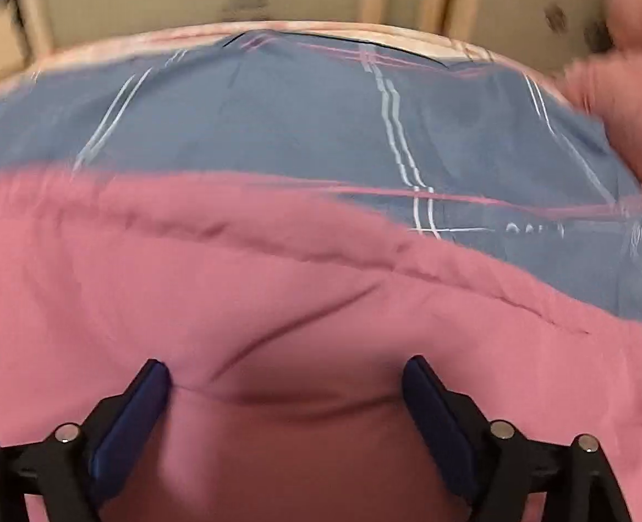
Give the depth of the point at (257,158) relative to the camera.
28.9 centimetres
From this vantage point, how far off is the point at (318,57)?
44.4 centimetres
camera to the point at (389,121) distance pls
36.5 centimetres
